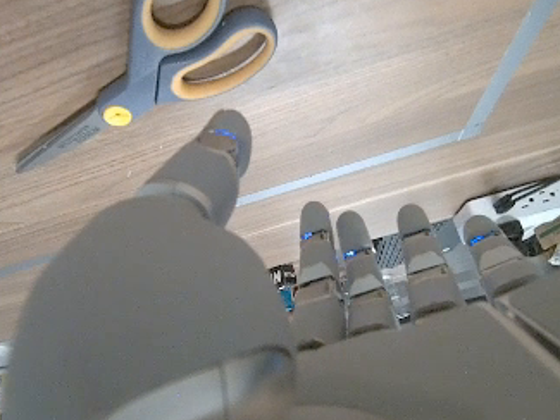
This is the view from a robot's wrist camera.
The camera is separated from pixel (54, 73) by 22.0 cm.
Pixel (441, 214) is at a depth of 62.2 cm.
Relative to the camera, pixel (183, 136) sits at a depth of 29.8 cm.
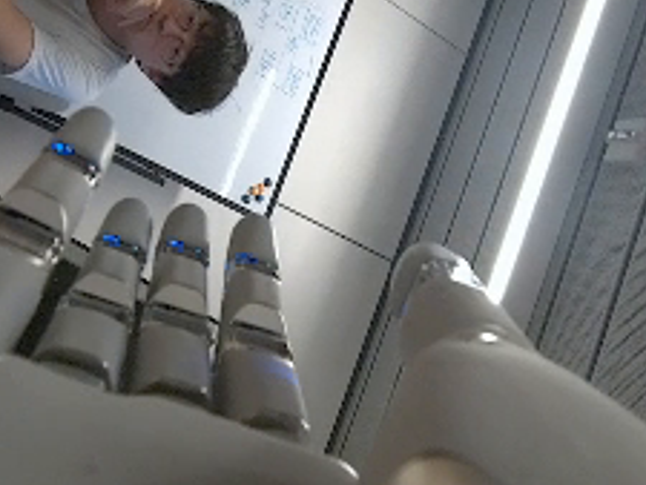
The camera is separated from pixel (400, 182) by 262.4 cm.
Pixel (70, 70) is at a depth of 128.5 cm.
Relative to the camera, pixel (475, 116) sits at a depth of 253.8 cm.
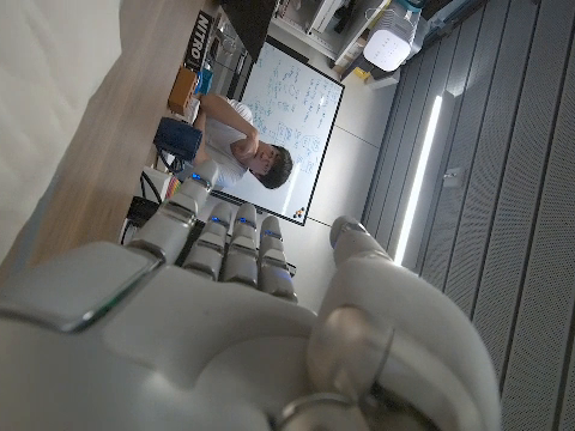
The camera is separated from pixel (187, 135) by 67.1 cm.
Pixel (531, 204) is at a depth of 131.5 cm.
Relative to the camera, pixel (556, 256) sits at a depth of 115.0 cm.
